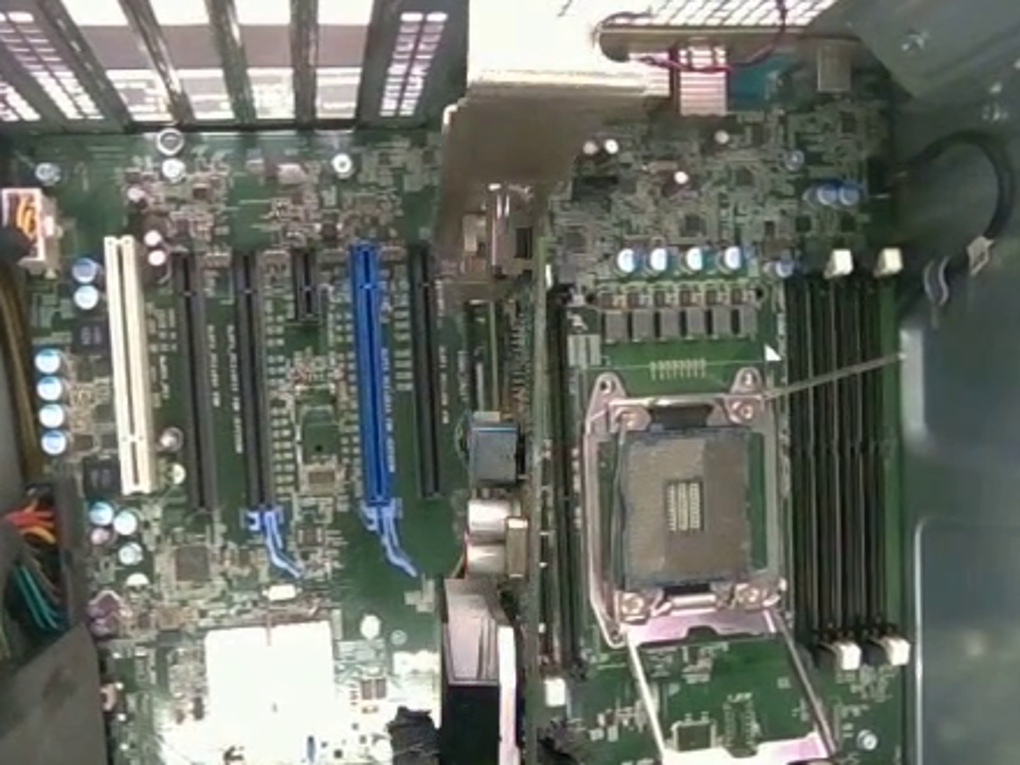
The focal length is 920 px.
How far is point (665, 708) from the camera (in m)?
0.35
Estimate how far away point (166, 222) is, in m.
0.32
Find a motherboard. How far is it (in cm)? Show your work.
Location: (284, 396)
Opposite edges: (86, 510), (898, 465)
Apparent size = sqrt((898 - 86)^2 + (510 - 465)^2) = 813 px
True size: about 30.5 cm
Distance = focal length * true size / apparent size = 920 * 30.5 / 813 = 34.5 cm
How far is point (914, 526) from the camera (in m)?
0.35
